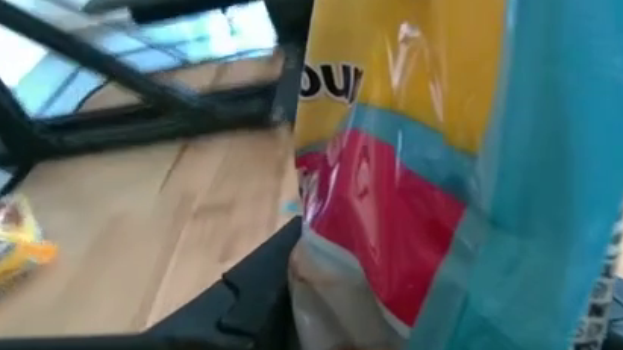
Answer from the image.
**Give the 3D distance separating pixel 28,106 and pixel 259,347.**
approx. 614 mm

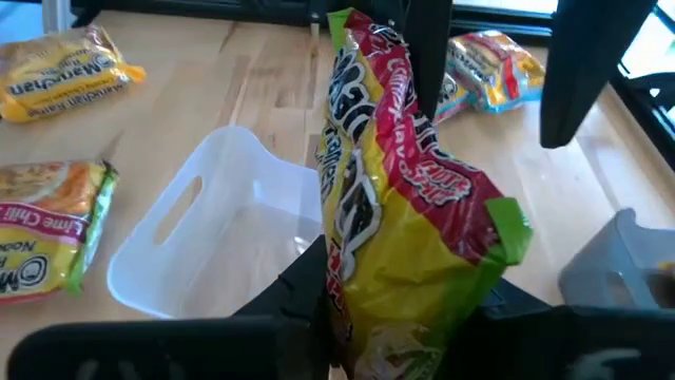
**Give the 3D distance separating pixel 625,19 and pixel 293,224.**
approx. 254 mm

